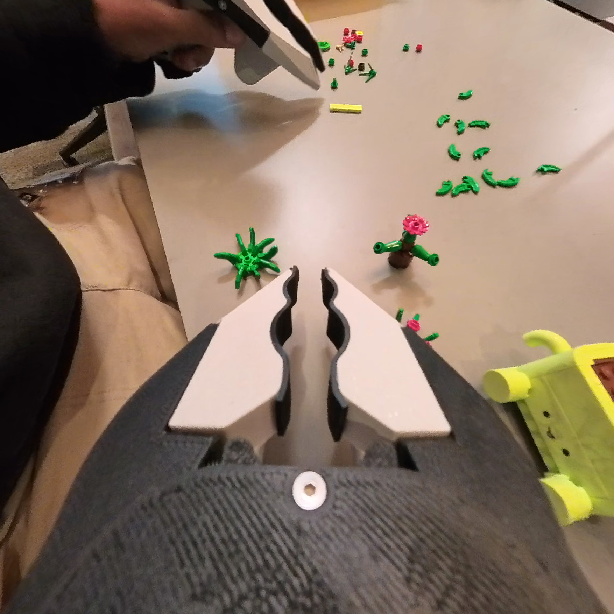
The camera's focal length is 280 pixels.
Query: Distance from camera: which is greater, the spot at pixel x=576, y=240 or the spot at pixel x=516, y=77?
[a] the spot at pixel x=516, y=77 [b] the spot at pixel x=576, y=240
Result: a
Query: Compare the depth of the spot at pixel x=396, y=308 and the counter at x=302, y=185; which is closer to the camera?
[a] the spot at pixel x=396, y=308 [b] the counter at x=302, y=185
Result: a
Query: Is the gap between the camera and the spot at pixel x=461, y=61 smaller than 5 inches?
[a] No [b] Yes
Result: a
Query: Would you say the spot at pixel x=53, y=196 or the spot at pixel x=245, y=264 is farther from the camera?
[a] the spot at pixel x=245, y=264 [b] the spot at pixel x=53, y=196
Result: b
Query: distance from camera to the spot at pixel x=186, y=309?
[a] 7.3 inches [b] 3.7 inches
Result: a
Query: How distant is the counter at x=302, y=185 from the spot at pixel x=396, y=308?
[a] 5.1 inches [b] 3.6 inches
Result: a
